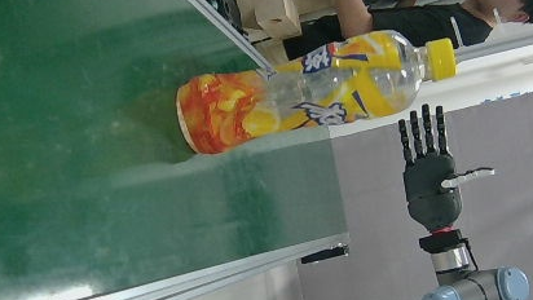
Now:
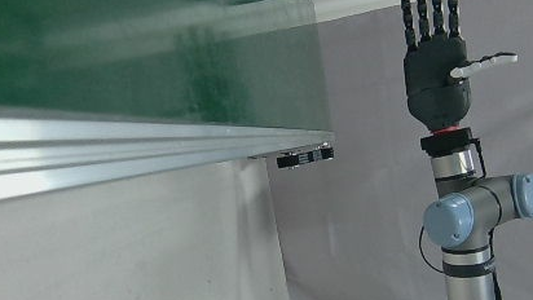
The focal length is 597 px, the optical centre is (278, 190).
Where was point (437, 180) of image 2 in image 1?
[438, 273]
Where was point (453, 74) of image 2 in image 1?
[443, 185]
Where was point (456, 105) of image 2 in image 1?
[448, 210]
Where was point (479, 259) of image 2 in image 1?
out of view
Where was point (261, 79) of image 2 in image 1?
[269, 216]
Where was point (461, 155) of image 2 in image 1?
[455, 252]
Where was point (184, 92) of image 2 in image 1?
[211, 248]
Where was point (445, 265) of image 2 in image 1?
out of view
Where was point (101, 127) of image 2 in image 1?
[171, 280]
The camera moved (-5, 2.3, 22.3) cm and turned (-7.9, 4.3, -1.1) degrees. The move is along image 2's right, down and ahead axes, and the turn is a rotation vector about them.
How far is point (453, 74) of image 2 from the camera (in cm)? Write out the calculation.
In image 1: (443, 185)
Lens distortion: small
With the camera's turn undone = (443, 185) rotated by (7.9, -4.3, 1.1) degrees = (398, 106)
Parallax in x = 398 - 453 = -55 px
Pixels from centre = 398 - 278 = 120 px
Depth = (focal length * move right - pixels from centre * move ahead) / parallax = (597 * (-5) - 120 * 22.3) / (-55) = (-2985 - 2676) / (-55) = -5661 / (-55) = 102.9 cm
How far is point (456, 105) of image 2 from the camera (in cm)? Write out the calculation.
In image 1: (448, 210)
Lens distortion: small
With the camera's turn undone = (448, 210) rotated by (7.9, -4.3, 1.1) degrees = (401, 131)
Parallax in x = 401 - 456 = -55 px
Pixels from centre = 401 - 278 = 123 px
Depth = (focal length * move right - pixels from centre * move ahead) / parallax = (597 * (-5) - 123 * 22.3) / (-55) = (-2985 - 2742.9) / (-55) = -5727.9 / (-55) = 104.1 cm
